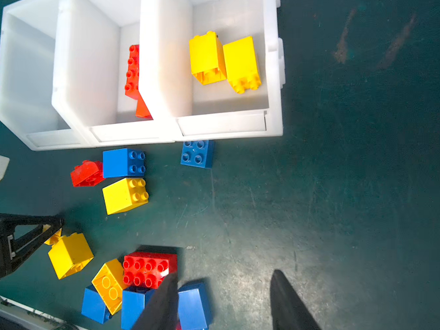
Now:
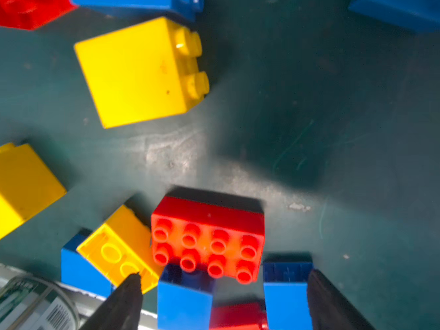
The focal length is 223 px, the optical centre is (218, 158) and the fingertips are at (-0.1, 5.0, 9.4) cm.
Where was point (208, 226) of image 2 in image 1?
[147, 258]
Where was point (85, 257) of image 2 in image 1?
[95, 286]
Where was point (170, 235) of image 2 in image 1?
[130, 265]
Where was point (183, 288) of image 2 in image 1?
[132, 292]
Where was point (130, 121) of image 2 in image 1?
[115, 211]
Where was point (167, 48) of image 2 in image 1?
[126, 186]
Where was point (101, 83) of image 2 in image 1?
[108, 199]
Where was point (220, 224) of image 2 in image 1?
[152, 257]
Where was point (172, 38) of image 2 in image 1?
[128, 183]
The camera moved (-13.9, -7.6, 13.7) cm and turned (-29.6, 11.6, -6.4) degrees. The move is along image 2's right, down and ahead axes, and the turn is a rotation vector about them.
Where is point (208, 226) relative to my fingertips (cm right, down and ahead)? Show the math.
In image 1: (147, 258)
Lens distortion: small
With the camera's turn undone = (147, 258) rotated by (29.6, -11.6, 6.4) degrees = (96, 129)
Shift in x = 96 − 208 = -112 px
Pixels from centre = 96 − 218 = -122 px
Depth = (focal length × move right − pixels from centre × move ahead) / shift = (223 × (-13.9) − (-122) × 13.7) / (-112) = (-3099.7 − (-1671.4)) / (-112) = -1428.3 / (-112) = 12.8 cm
Right of the camera ≈ -0.6 cm
Down from the camera ≈ 3.6 cm
From the fingertips = (right, down, depth) − fingertips = (-0.6, 3.6, 12.8) − (-0.1, 5.0, 9.4) = (-0.5, -1.4, 3.4) cm
Would closing now pinch that exact spot? no
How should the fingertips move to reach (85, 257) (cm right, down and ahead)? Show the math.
In image 1: (95, 286)
Lens distortion: small
With the camera's turn undone = (95, 286) rotated by (29.6, -11.6, 6.4) degrees = (42, 150)
Shift in y = 150 − 257 = -107 px
Pixels from centre = 150 − 158 = -8 px
Depth = (focal length × move down − pixels from centre × move ahead) / shift = (223 × (-7.6) − (-8) × 13.7) / (-107) = (-1694.8 − (-109.6)) / (-107) = -1585.2 / (-107) = 14.8 cm
Right of the camera ≈ -8.9 cm
Down from the camera ≈ 6.2 cm
From the fingertips = (right, down, depth) − fingertips = (-8.9, 6.2, 14.8) − (-0.1, 5.0, 9.4) = (-8.8, 1.2, 5.4) cm
Would closing now pinch that exact spot? no
